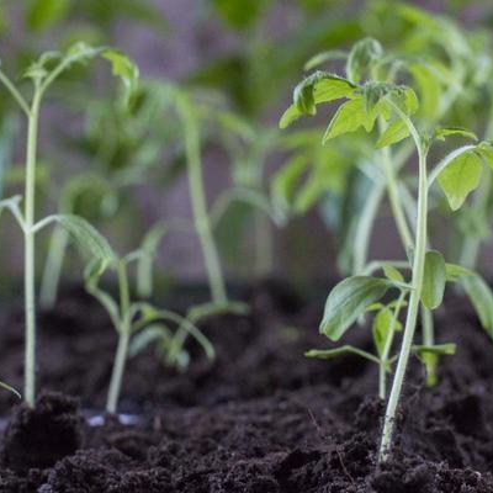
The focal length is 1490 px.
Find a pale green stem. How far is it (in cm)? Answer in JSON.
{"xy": [413, 291], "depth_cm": 40.6}
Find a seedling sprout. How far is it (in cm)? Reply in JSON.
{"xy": [454, 187], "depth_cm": 41.3}
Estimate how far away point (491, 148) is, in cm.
40.1
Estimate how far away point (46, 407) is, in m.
0.48
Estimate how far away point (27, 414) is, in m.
0.48
